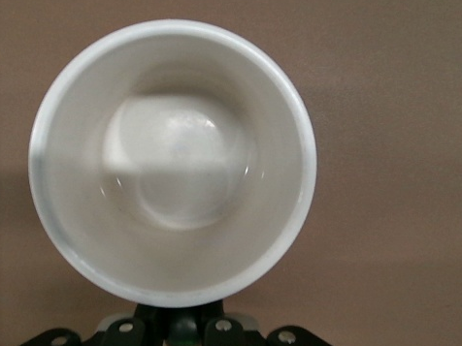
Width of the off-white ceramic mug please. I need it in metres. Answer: 0.105
